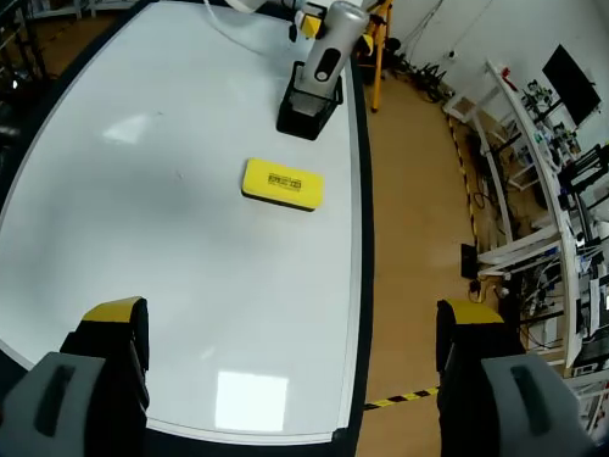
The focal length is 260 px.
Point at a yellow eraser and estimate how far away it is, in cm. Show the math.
Pixel: (268, 180)
Opposite edges: (244, 175), (322, 195)
Span in pixels = sqrt((322 - 244)^2 + (195 - 175)^2) = 81 px
Real span ≈ 10.9 cm
Depth = focal length * real span / span in pixels = 260 * 10.9 / 81 = 35.0 cm
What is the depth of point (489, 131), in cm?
241.0
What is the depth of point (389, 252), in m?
1.29
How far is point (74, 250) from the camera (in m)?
0.24
